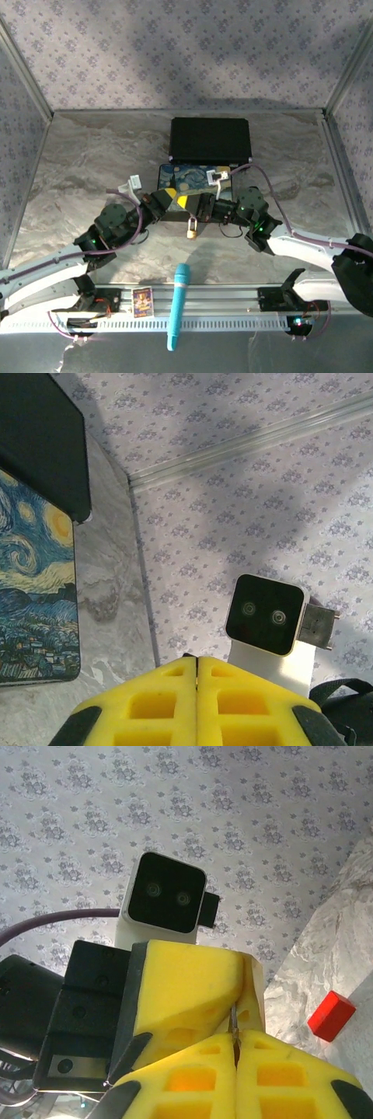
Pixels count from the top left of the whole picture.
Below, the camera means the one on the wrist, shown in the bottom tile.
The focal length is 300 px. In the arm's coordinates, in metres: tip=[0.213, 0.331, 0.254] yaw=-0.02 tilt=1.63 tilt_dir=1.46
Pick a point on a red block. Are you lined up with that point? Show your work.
Red block: at (330, 1016)
Spot straight below the gripper: (235, 1047)
Error right in the image: about -0.073 m (measured in the arm's xy plane; from this camera angle, the point appears right of the landing spot)
Error up in the image: about 0.263 m
Image right, in the arm's axes = (cos(yaw), sin(yaw)) = (cos(-0.02), sin(-0.02)) = (1.000, -0.020)
Image up, in the arm's axes = (-sin(yaw), cos(yaw)) = (0.020, 1.000)
Move = error right * image right + error up * image up = -0.073 * (1.000, -0.020) + 0.263 * (0.020, 1.000) = (-0.068, 0.264) m
Target = tip + move = (0.213, 0.331) + (-0.068, 0.264) = (0.145, 0.595) m
Length of the move = sqrt((-0.068)^2 + 0.264^2) = 0.273 m
Lined up (within 0.02 m)? 0.273 >= 0.02, so no
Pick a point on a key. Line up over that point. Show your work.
Key: at (234, 1018)
Spot straight below the gripper: (235, 1047)
Error right in the image: about 0.004 m
Error up in the image: about 0.007 m
Image right, in the arm's axes = (cos(yaw), sin(yaw)) = (cos(-0.02), sin(-0.02)) = (1.000, -0.020)
Image up, in the arm's axes = (-sin(yaw), cos(yaw)) = (0.020, 1.000)
Move = error right * image right + error up * image up = 0.004 * (1.000, -0.020) + 0.007 * (0.020, 1.000) = (0.004, 0.007) m
Target = tip + move = (0.213, 0.331) + (0.004, 0.007) = (0.217, 0.338) m
Length of the move = sqrt(0.004^2 + 0.007^2) = 0.008 m
Lined up to begin with (within 0.02 m)? 0.008 < 0.02, so yes
